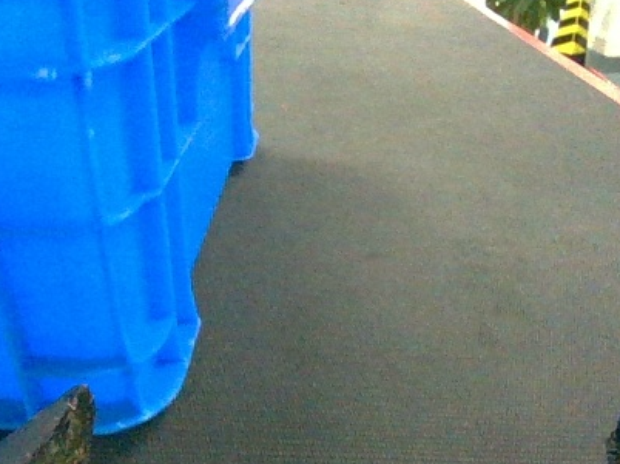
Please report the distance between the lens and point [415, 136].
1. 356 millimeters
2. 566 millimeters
2
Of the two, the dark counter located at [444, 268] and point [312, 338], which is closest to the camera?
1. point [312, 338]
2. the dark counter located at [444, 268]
1
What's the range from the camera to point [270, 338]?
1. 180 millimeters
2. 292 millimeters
2
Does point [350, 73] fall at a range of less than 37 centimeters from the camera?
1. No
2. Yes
1
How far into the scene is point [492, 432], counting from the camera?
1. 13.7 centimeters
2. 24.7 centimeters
2
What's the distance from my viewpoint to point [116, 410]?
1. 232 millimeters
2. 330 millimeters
1
